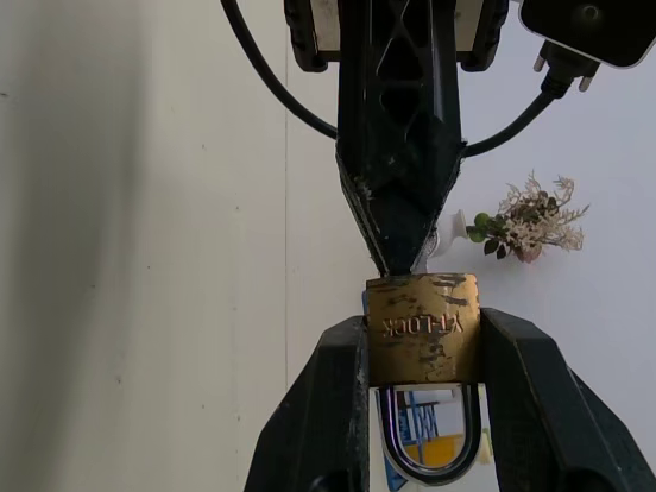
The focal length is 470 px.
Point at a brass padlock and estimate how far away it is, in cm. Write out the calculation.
Location: (423, 317)
Opposite edges: (369, 331), (479, 327)
Size in pixels = sqrt((479 - 369)^2 + (331 - 327)^2) = 110 px
Physical size: about 2.3 cm
Distance = focal length * physical size / size in pixels = 470 * 2.3 / 110 = 9.8 cm
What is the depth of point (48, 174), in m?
0.18
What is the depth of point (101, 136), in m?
0.21
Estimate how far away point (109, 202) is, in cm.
20.6
